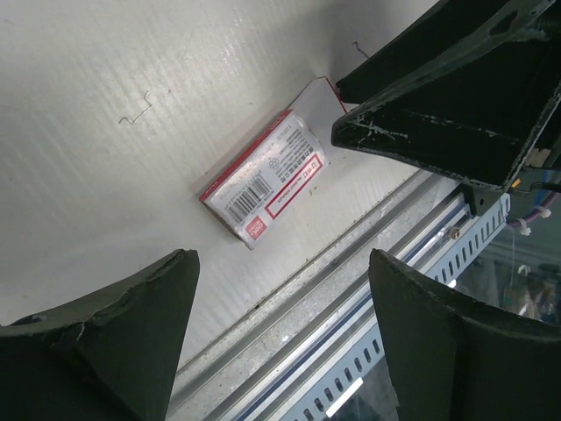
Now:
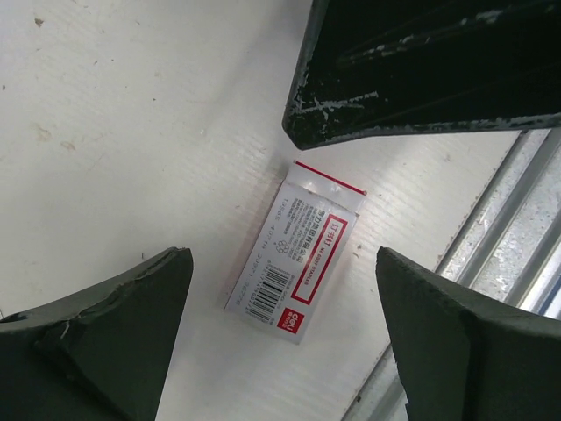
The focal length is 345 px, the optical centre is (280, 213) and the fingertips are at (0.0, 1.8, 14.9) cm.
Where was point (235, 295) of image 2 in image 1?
[222, 190]
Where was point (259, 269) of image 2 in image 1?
[249, 175]
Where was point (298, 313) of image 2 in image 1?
[263, 223]
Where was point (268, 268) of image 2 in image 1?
[257, 177]
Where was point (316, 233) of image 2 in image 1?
[301, 164]
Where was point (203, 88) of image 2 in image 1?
out of view
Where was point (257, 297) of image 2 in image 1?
[239, 198]
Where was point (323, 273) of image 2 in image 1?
[292, 197]
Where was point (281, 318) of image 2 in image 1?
[250, 223]
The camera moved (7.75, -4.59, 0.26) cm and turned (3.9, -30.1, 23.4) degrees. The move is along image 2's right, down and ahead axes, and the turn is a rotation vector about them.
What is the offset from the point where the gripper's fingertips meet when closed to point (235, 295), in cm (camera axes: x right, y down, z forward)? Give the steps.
Match in image 1: (222, 190)
Lens distortion: small
With the camera's turn undone = (222, 190) rotated by (-3.9, 30.1, -23.4) degrees = (404, 200)
Disparity in x = 404 - 235 = 169 px
Pixels from centre = 404 - 280 = 124 px
Depth = (focal length * move right - pixels from centre * move ahead) / disparity = (345 * 7.75 - 124 * 0.26) / 169 = (2673.75 - 32.24) / 169 = 2641.51 / 169 = 15.6 cm
Right of the camera = (x - centre x) * depth / focal length = (235 - 280) * 15.6 / 345 = -2.0 cm
Down from the camera = (y - centre y) * depth / focal length = (295 - 213) * 15.6 / 345 = 3.7 cm
From the fingertips = (right, down, depth) - fingertips = (-2.0, 3.7, 15.6) - (0.0, 1.8, 14.9) = (-2.0, 1.9, 0.7) cm
Between the fingers? maybe
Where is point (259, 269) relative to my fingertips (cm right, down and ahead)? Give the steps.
Match in image 1: (249, 175)
Lens distortion: small
With the camera's turn undone = (249, 175) rotated by (-3.9, 30.1, -23.4) degrees = (425, 174)
Disparity in x = 425 - 259 = 166 px
Pixels from centre = 425 - 280 = 145 px
Depth = (focal length * move right - pixels from centre * move ahead) / disparity = (345 * 7.75 - 145 * 0.26) / 166 = (2673.75 - 37.7) / 166 = 2636.05 / 166 = 15.9 cm
Right of the camera = (x - centre x) * depth / focal length = (259 - 280) * 15.9 / 345 = -1.0 cm
Down from the camera = (y - centre y) * depth / focal length = (269 - 213) * 15.9 / 345 = 2.6 cm
From the fingertips = (right, down, depth) - fingertips = (-1.0, 2.6, 15.9) - (0.0, 1.8, 14.9) = (-1.0, 0.8, 1.0) cm
Between the fingers? maybe
